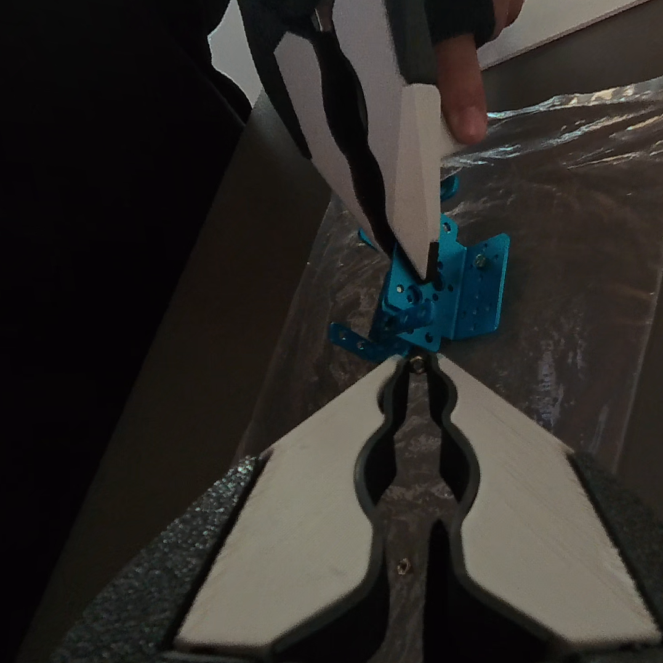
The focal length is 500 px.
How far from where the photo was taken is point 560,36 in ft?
0.795

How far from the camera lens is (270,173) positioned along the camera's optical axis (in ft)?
1.153

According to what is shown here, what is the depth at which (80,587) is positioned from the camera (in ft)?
0.938

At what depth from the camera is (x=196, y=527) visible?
8.1 cm

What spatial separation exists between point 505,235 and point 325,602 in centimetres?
16.8

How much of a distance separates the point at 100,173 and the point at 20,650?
0.274 metres

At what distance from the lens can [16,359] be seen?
0.963ft

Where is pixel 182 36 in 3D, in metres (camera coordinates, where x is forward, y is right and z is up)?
(0.386, -0.088, 0.187)

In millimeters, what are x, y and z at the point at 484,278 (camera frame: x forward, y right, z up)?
(198, 64, 20)

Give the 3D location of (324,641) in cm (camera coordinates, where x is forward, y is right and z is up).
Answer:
(6.3, -0.1, -4.2)

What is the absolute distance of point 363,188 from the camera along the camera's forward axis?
0.665ft

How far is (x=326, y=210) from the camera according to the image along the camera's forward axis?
0.298 metres

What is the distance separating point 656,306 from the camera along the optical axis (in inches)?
6.13

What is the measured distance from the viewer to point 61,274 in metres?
0.312
